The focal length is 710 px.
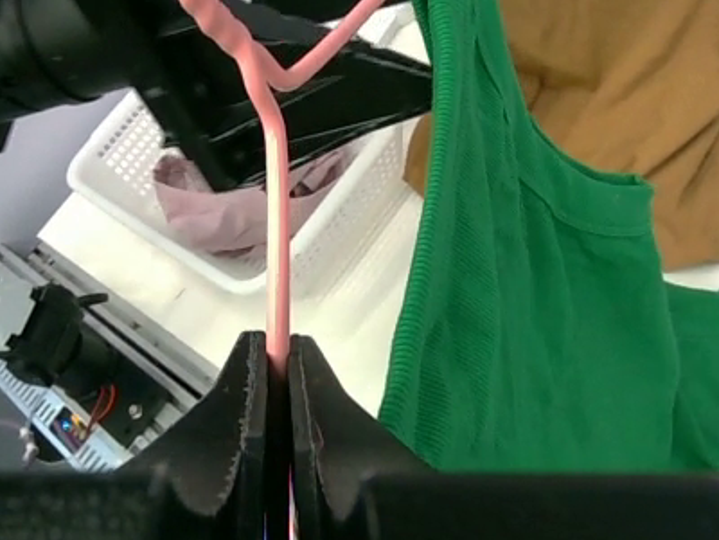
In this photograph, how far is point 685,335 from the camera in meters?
0.539

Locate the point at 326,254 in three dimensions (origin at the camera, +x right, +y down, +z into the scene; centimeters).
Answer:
(-3.3, -1.5, 67.6)

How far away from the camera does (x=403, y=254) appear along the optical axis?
27.07 inches

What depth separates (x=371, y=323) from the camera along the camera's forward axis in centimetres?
66.3

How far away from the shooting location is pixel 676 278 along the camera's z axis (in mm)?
588

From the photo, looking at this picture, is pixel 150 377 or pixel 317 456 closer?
pixel 317 456

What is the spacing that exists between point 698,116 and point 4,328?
2.021ft

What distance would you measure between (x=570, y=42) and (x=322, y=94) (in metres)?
0.497

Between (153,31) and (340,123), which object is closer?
(153,31)

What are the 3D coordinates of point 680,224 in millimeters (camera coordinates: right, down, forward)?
(259, -38, 597)

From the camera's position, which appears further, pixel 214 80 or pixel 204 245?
pixel 204 245

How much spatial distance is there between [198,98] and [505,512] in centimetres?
20.1

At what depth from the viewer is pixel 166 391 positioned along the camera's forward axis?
696 millimetres

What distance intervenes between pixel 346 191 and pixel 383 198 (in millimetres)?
98

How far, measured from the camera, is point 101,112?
96.5 cm

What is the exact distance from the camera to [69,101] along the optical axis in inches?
9.90

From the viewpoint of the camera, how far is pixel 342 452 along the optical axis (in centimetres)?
8.3

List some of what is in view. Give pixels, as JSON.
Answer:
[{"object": "hanger", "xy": [275, 198]}]
